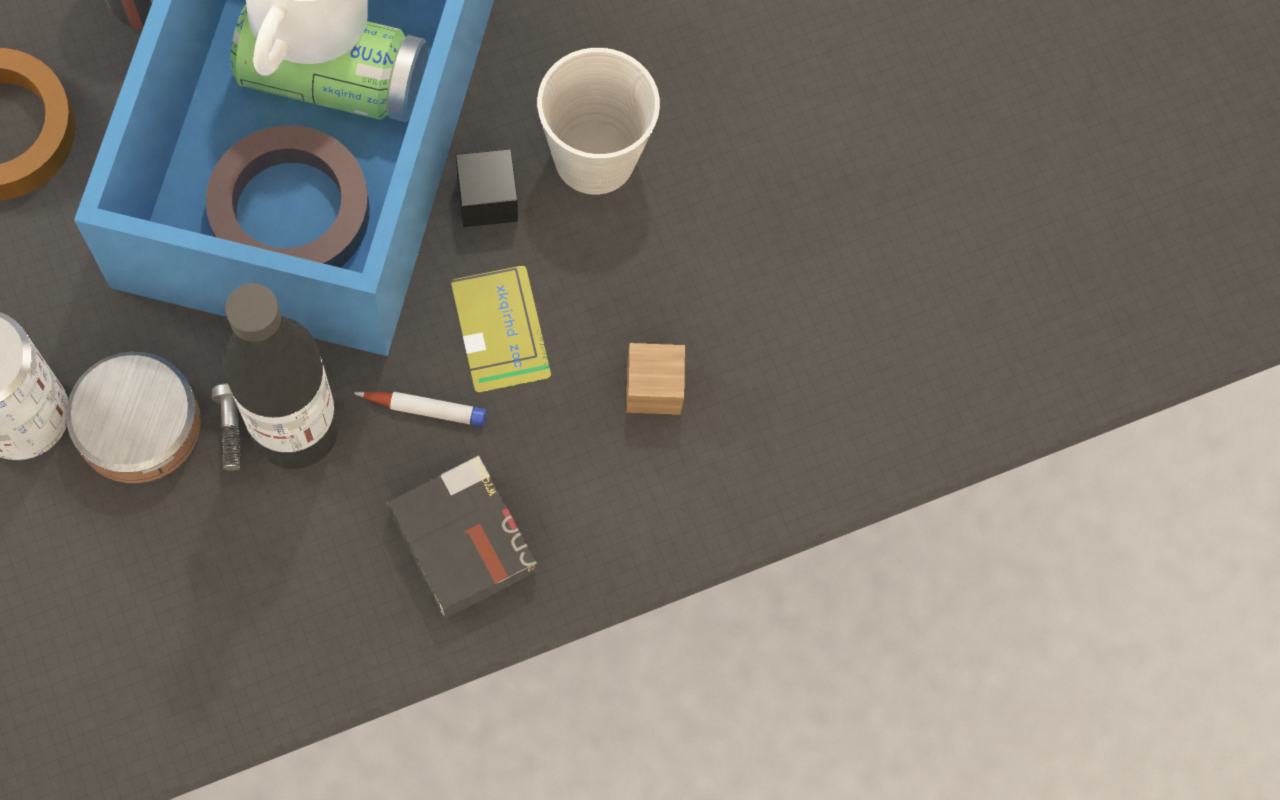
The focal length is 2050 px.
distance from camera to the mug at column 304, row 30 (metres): 1.4
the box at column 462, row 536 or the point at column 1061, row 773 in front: box at column 462, row 536
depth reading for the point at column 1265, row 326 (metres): 1.5
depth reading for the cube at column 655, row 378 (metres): 1.4
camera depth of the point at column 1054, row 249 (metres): 1.5
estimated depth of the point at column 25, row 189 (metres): 1.4
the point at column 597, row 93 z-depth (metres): 1.5
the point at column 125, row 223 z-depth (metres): 1.3
